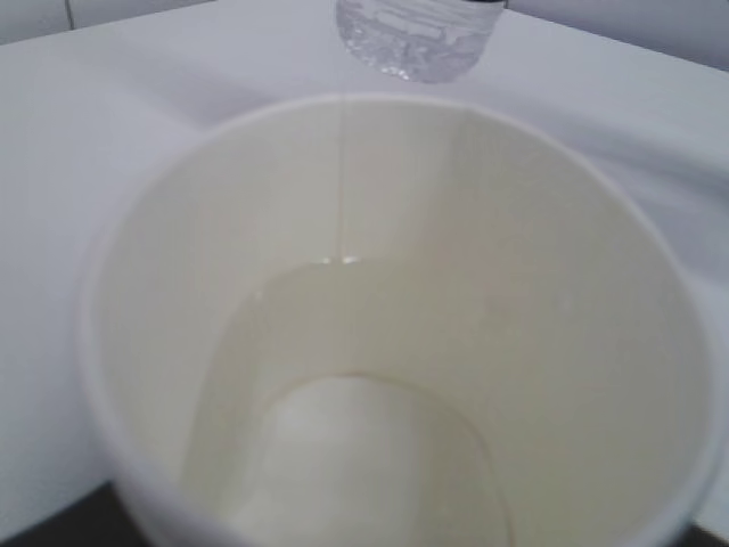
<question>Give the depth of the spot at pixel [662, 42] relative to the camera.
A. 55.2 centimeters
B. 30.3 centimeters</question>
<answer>A</answer>
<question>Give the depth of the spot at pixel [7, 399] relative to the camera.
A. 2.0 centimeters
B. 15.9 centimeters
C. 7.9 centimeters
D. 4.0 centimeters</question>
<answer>B</answer>
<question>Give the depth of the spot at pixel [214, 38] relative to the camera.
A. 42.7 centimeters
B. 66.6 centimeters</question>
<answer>A</answer>
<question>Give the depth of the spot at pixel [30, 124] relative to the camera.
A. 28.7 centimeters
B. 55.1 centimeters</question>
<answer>A</answer>
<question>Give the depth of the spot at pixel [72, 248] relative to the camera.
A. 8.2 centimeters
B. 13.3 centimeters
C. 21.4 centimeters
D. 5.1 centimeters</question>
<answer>C</answer>
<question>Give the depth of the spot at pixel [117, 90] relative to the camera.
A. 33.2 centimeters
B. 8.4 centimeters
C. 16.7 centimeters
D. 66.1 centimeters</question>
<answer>A</answer>
